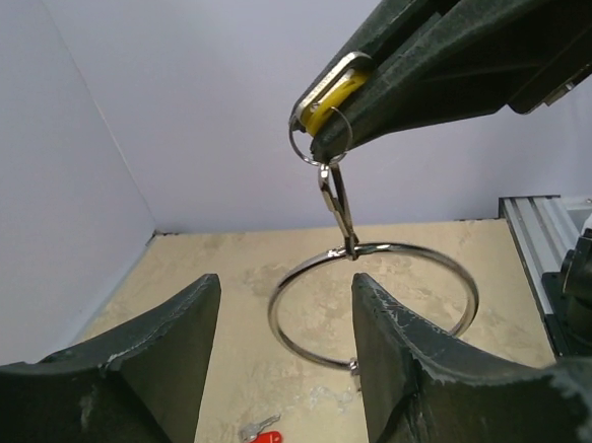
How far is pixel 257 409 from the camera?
494mm

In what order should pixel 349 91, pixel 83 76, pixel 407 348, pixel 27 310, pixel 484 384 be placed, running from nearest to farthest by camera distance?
pixel 484 384, pixel 407 348, pixel 349 91, pixel 27 310, pixel 83 76

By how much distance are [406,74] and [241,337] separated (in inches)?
21.60

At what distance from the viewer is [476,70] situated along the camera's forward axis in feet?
0.372

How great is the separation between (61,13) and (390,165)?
0.633 m

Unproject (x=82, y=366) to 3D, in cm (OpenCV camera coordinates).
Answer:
(-3.5, 2.3, 6.5)

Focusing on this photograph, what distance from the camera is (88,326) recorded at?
69.1 cm

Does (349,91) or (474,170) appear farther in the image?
(474,170)

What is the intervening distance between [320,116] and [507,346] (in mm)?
493

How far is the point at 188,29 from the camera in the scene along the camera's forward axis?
2.128ft

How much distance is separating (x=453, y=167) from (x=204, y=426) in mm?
560

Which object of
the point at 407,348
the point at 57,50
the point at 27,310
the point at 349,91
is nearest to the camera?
the point at 407,348

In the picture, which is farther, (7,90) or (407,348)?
(7,90)

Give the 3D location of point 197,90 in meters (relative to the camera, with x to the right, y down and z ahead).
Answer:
(-0.177, -0.236, 0.710)

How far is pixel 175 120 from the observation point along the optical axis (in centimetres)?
75.6

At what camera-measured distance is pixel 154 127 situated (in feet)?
2.548

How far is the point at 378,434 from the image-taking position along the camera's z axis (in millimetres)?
97

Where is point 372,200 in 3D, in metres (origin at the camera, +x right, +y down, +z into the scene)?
(0.148, -0.042, 0.764)

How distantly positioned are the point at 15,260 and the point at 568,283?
0.741 m

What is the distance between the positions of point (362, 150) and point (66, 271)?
55.9cm

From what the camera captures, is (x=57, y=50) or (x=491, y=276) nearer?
(x=491, y=276)

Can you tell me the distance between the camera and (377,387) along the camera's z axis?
0.098 m

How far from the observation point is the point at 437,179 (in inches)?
27.91
